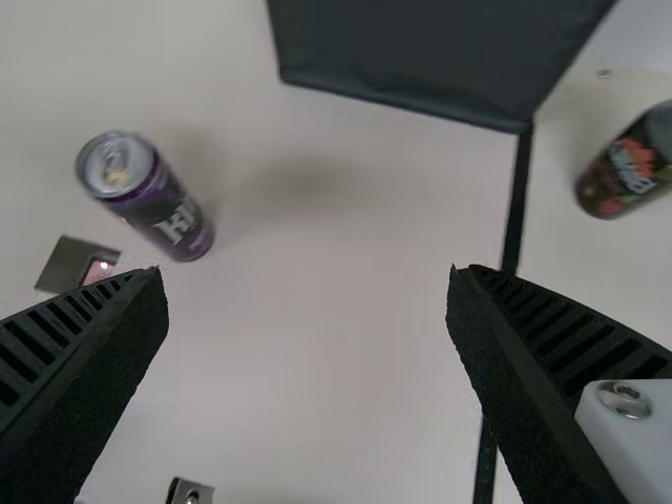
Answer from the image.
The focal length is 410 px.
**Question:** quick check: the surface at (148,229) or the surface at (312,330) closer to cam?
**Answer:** The surface at (148,229), I think.

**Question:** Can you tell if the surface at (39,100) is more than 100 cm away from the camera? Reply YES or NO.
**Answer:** NO

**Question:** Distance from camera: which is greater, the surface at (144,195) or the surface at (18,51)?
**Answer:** I'd go with the surface at (18,51).

